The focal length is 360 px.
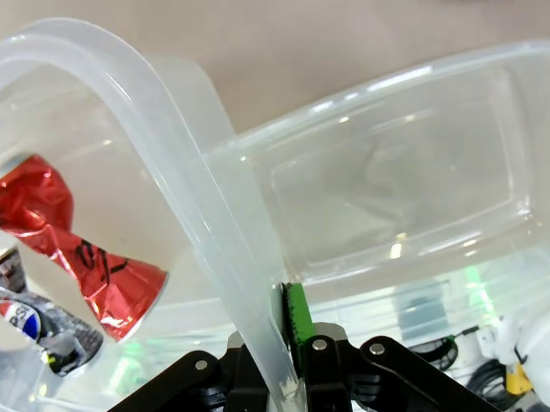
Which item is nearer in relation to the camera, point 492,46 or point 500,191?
point 492,46

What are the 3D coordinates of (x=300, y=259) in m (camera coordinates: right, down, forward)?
(0.027, 0.056, 0.374)

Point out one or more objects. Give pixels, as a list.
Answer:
- blue-and-white can (27, 313)
- crushed red can (66, 245)

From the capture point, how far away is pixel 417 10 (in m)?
0.268

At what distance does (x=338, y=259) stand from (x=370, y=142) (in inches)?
4.97

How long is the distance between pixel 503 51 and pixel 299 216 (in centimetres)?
25.9

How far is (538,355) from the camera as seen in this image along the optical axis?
318 mm

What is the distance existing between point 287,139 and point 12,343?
653 mm

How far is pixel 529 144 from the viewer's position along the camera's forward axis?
29.2 cm

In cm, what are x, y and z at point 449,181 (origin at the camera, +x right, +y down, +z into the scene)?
(16.8, -2.5, 32.1)

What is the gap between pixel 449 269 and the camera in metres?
0.354

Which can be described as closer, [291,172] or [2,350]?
[291,172]

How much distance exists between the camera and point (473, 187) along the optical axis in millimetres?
318

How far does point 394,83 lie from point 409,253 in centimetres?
17.0

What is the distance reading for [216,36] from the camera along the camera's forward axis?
30.2 cm

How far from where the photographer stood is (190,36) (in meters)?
0.304

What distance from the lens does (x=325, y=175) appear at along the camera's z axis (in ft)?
1.105

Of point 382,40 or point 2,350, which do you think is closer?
point 382,40
